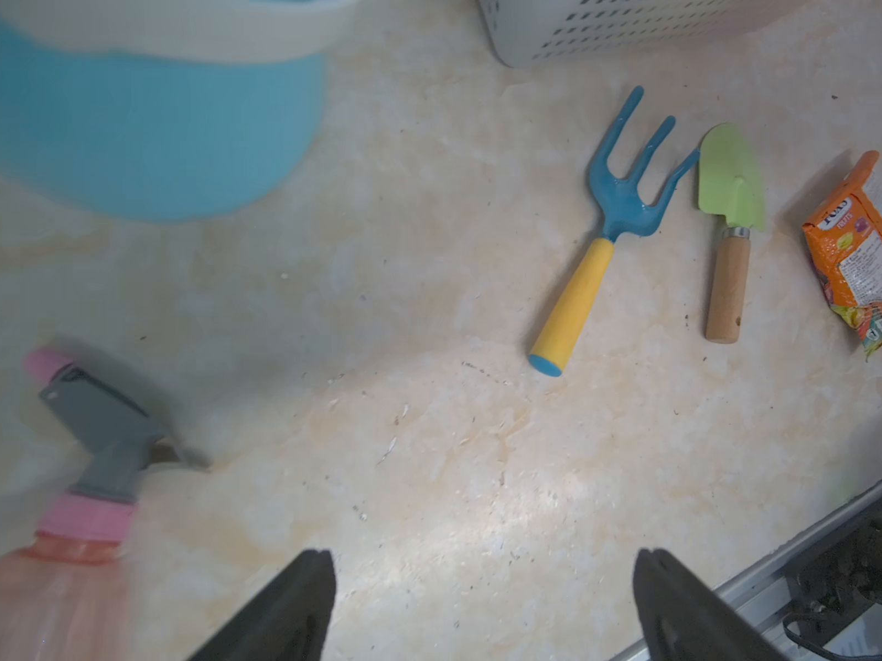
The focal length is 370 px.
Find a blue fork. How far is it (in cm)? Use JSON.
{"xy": [632, 216], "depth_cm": 28.0}
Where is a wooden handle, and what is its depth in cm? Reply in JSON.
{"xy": [734, 249], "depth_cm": 29.3}
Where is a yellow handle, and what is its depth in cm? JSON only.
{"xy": [550, 354], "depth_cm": 23.8}
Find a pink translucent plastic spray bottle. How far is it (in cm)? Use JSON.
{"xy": [43, 607], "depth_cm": 14.9}
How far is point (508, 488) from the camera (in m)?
0.25
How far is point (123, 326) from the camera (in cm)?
19.1
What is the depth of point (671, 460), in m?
0.29
